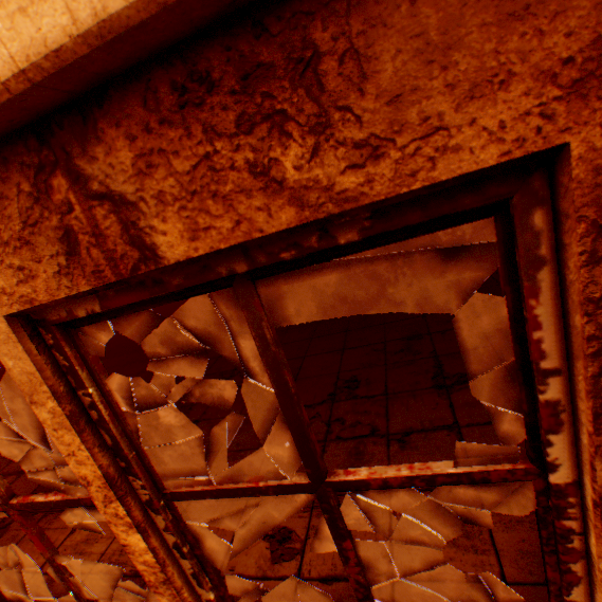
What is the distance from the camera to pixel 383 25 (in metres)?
0.54

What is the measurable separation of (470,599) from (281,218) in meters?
2.09

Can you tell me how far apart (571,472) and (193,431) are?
372 cm

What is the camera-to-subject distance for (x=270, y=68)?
0.60 metres

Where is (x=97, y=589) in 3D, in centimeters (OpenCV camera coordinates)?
(-141, 201, 237)

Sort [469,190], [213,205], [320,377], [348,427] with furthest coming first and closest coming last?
1. [320,377]
2. [348,427]
3. [213,205]
4. [469,190]

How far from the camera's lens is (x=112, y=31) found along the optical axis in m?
0.53

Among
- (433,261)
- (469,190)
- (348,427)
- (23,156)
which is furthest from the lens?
(433,261)

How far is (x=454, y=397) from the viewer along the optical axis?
9.88 ft

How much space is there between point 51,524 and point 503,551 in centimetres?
372

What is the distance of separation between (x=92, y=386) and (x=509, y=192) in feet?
4.08

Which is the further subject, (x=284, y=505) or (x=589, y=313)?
(x=284, y=505)

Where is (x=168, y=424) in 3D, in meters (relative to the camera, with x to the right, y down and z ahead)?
(-1.61, 1.51, 4.16)

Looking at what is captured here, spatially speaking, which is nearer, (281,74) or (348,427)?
(281,74)

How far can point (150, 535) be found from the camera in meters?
1.23

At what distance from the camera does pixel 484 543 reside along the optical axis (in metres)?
1.87

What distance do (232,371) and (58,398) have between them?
403cm

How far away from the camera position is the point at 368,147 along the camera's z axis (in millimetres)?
613

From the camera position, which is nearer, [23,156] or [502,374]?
[23,156]

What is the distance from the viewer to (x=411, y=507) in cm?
220

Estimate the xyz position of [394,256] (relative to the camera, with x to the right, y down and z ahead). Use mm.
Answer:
(2231, -1062, 8065)

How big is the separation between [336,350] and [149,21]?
167 inches

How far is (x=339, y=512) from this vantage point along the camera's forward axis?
1.08 m
